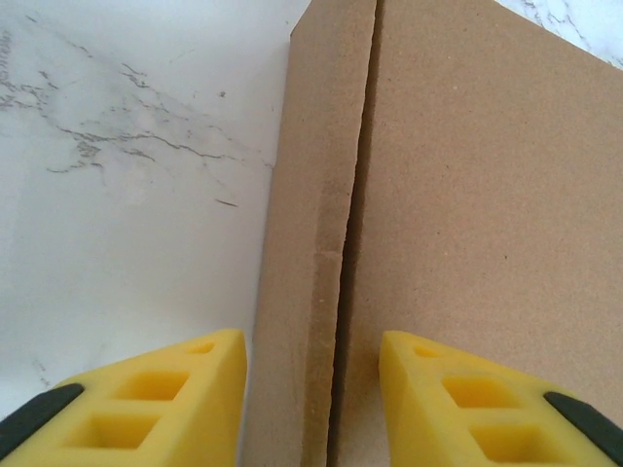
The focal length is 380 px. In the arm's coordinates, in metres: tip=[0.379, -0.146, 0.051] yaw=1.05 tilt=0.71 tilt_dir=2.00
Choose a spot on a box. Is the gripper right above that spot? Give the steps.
Box: pixel (449, 128)
Going straight down, the gripper lands at: (314, 350)
Gap right in the picture ≈ 0.037 m
Gap up in the picture ≈ 0.058 m
Picture right, in the arm's axes = (cos(yaw), sin(yaw)) = (cos(1.05), sin(1.05)) = (0.498, 0.867)
Picture up, in the arm's axes = (-sin(yaw), cos(yaw)) = (-0.867, 0.498)
Move = gap right * picture right + gap up * picture up = 0.037 * (0.498, 0.867) + 0.058 * (-0.867, 0.498) = (-0.032, 0.061) m
New position = tip + move = (0.379, -0.146) + (-0.032, 0.061) = (0.347, -0.085) m
Length of the move = sqrt((-0.032)^2 + 0.061^2) = 0.069 m
Lined up (within 0.02 m)? 0.069 >= 0.02, so no
